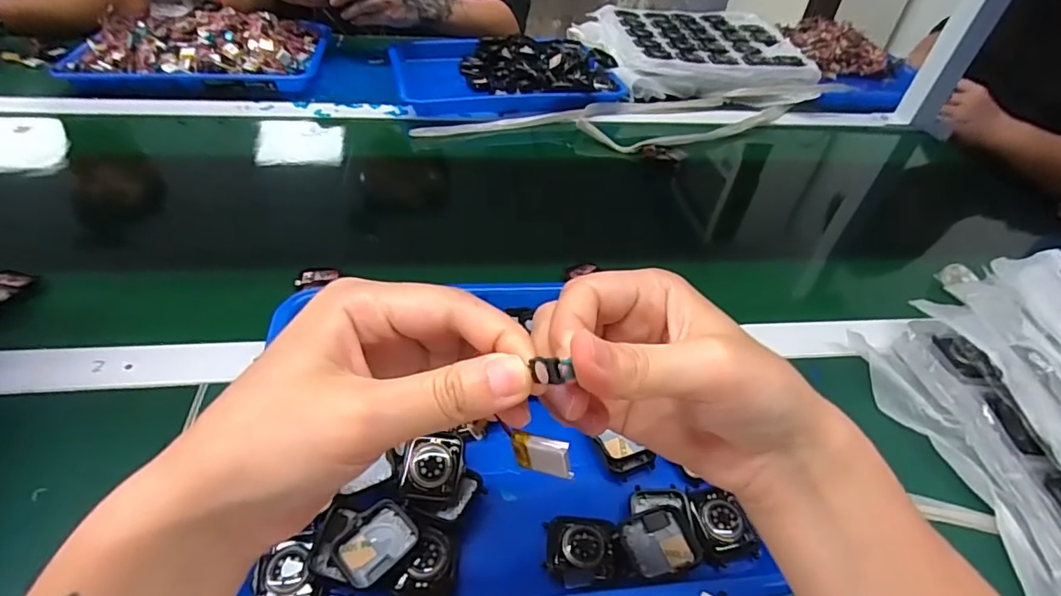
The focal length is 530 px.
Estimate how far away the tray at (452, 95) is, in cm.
78.9
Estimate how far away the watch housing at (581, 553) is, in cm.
30.3
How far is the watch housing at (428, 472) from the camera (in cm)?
31.7
